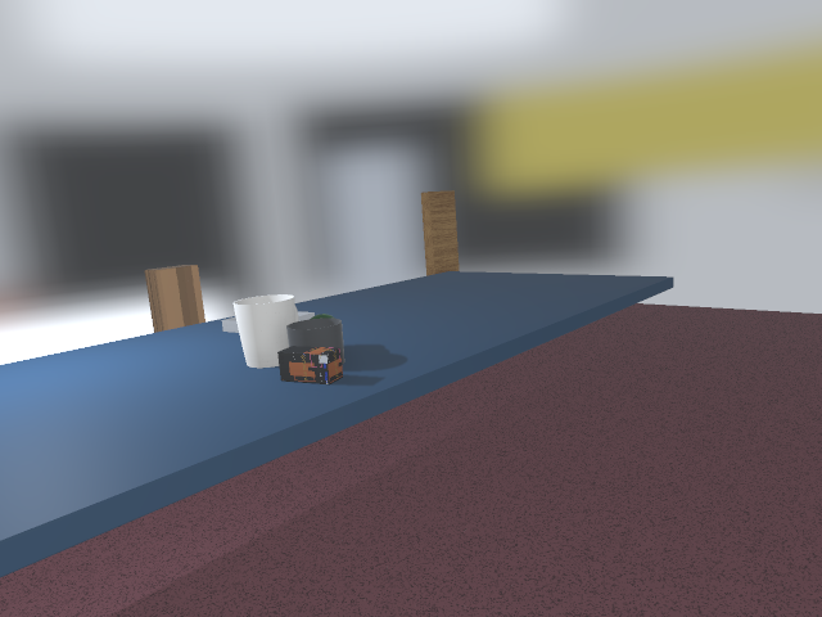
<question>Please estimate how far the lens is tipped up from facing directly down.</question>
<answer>80 deg</answer>
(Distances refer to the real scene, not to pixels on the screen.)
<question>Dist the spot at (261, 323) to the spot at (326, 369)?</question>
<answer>0.168 m</answer>
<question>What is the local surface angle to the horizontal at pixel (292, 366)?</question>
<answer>90 deg</answer>
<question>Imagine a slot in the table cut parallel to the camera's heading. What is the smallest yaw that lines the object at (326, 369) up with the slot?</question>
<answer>64 deg</answer>
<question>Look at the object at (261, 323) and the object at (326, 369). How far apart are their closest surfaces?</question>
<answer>0.064 m</answer>
